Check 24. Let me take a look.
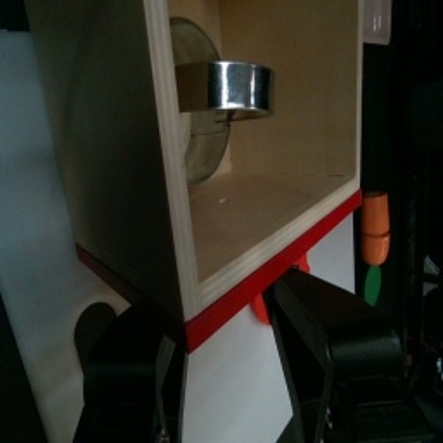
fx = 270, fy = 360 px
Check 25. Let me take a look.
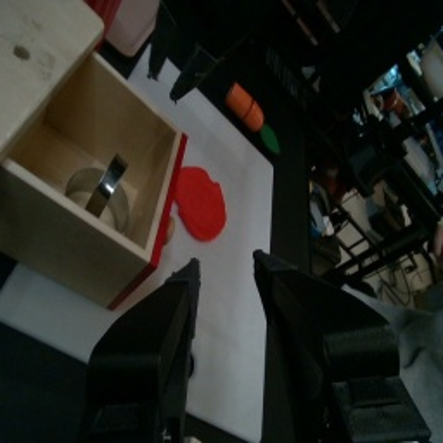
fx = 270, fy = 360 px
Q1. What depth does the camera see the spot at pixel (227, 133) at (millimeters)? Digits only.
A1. 471

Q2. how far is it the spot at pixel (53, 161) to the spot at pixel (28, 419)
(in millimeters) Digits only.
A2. 166

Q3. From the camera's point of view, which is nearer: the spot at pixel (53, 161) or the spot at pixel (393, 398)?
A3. spot at pixel (393, 398)

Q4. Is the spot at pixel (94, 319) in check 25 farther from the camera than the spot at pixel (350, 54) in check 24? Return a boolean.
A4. True

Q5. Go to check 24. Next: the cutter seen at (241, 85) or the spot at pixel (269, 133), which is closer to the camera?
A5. cutter seen at (241, 85)

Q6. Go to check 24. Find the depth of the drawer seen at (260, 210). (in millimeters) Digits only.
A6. 112

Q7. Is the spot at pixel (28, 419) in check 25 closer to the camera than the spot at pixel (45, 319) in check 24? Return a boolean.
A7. False

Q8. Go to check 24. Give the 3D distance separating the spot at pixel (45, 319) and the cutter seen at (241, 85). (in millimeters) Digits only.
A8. 114

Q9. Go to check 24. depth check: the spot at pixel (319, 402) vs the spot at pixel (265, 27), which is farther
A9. spot at pixel (265, 27)

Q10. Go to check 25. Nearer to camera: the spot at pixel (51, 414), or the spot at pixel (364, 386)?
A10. spot at pixel (364, 386)

